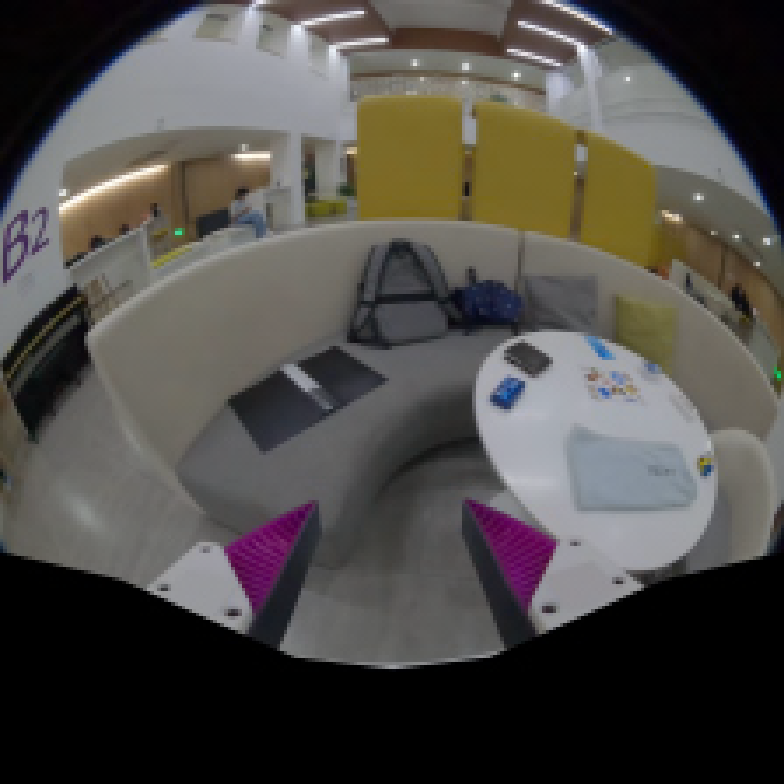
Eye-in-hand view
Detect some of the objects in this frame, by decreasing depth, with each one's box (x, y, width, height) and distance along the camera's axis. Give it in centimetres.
- dark blue bag: [452, 270, 70, 62]; 134.5 cm
- gray cushion: [525, 276, 73, 56]; 129.9 cm
- gray backpack: [346, 238, 116, 108]; 127.3 cm
- yellow partition panel: [357, 94, 109, 126]; 118.6 cm
- yellow partition panel: [472, 102, 106, 136]; 115.1 cm
- black folder: [228, 346, 157, 106]; 94.4 cm
- gray cushion: [178, 329, 333, 238]; 83.9 cm
- black wallet: [504, 340, 49, 38]; 77.1 cm
- curved beige sofa: [88, 220, 689, 347]; 72.4 cm
- sticker sheet: [584, 368, 60, 34]; 70.1 cm
- blue box: [490, 378, 35, 32]; 65.9 cm

